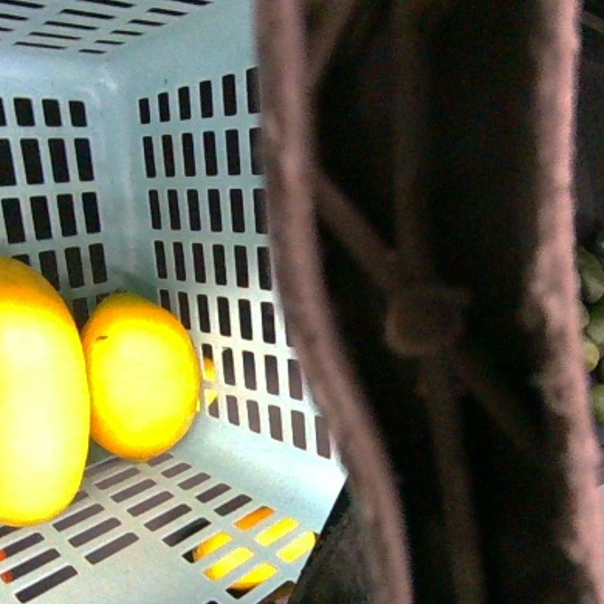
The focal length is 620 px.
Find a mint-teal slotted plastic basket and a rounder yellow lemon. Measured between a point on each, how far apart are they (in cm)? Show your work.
Mint-teal slotted plastic basket: at (174, 578), depth ≈ 25.7 cm
Rounder yellow lemon: at (143, 377), depth ≈ 30.2 cm
Offset in the image plane ≈ 8.5 cm
Depth offset = 30.2 - 25.7 = 4.5 cm
Total distance = √(offset in the image plane² + depth offset²) = √(8.5² + 4.5²) = 9.6 cm
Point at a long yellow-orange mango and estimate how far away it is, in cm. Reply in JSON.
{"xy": [8, 389], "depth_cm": 25.2}
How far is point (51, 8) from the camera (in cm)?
24.1
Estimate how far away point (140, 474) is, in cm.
32.1
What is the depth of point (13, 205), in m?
0.301
